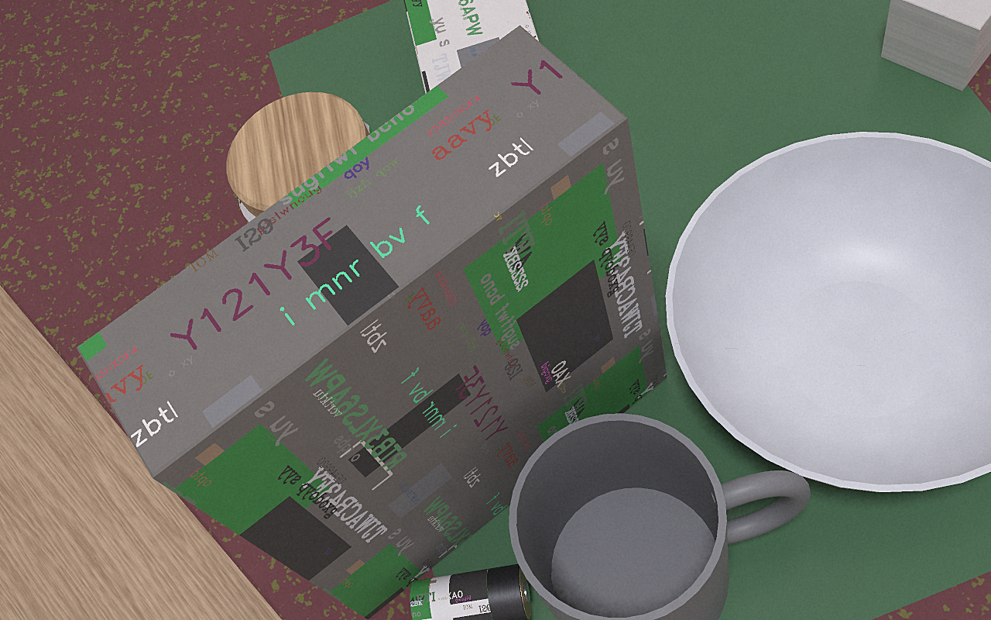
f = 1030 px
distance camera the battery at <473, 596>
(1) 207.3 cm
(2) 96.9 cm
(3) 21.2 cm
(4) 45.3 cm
(4) 45.3 cm
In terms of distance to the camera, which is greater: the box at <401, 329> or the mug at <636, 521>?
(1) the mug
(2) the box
(1) the mug
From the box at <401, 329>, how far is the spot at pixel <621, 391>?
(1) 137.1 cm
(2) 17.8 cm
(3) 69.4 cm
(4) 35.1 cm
(2) 17.8 cm
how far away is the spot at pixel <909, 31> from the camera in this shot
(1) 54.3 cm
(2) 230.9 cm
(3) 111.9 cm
(1) 54.3 cm
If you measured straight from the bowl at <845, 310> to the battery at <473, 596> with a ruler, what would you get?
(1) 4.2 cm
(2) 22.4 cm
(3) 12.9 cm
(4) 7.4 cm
(2) 22.4 cm
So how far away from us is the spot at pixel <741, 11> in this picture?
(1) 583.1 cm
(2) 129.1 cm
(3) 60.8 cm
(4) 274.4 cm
(3) 60.8 cm
